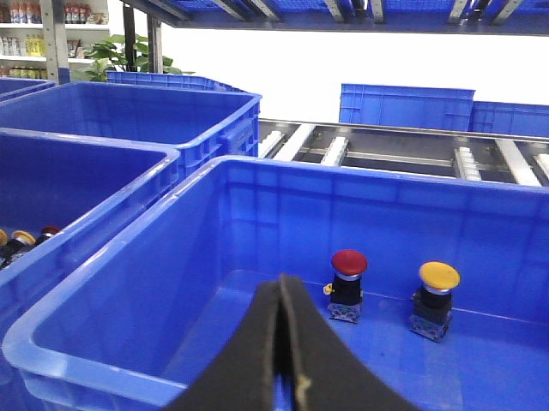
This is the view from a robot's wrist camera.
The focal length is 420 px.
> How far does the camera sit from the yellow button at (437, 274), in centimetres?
42
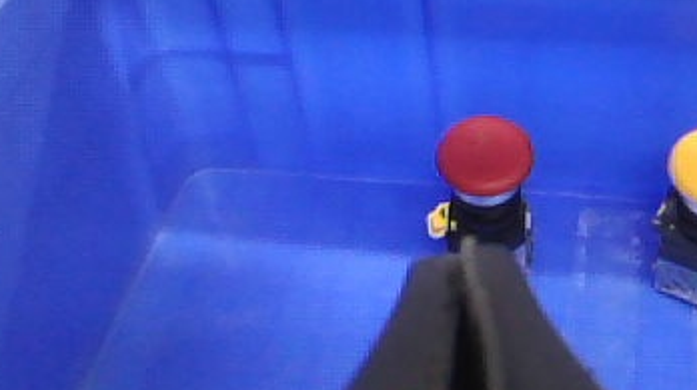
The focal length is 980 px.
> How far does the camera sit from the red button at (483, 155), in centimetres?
37
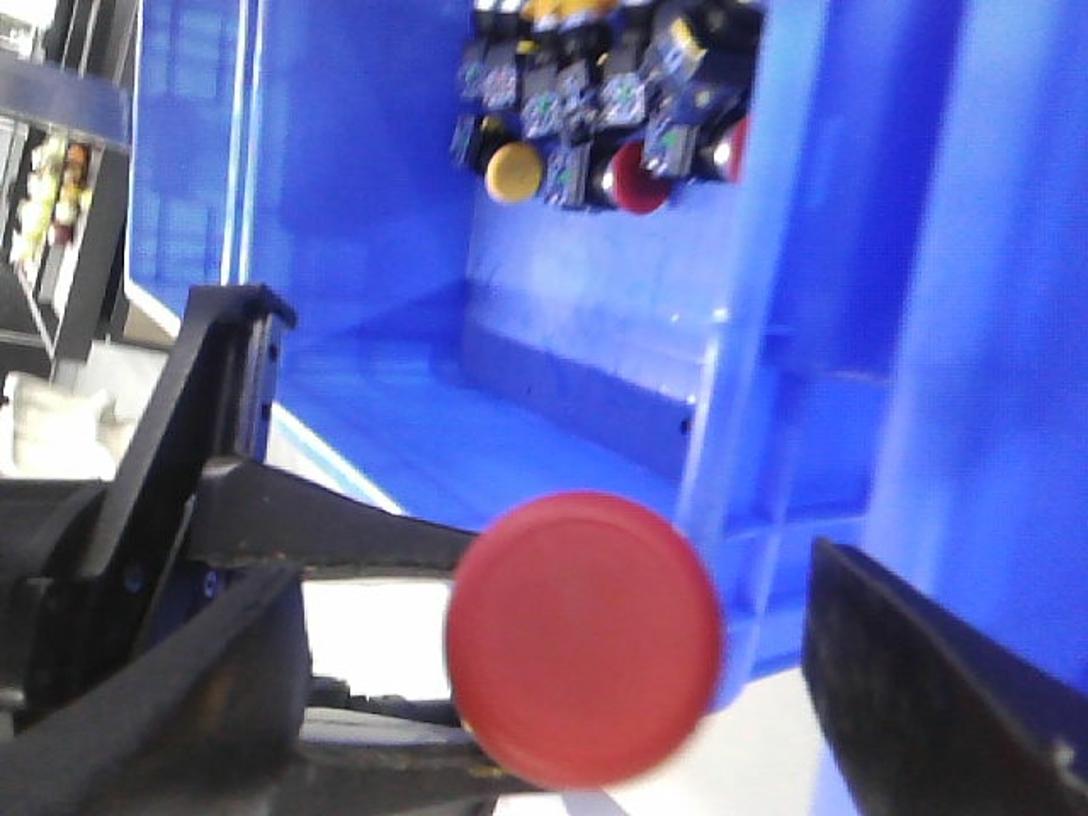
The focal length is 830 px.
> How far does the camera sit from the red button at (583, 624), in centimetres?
12
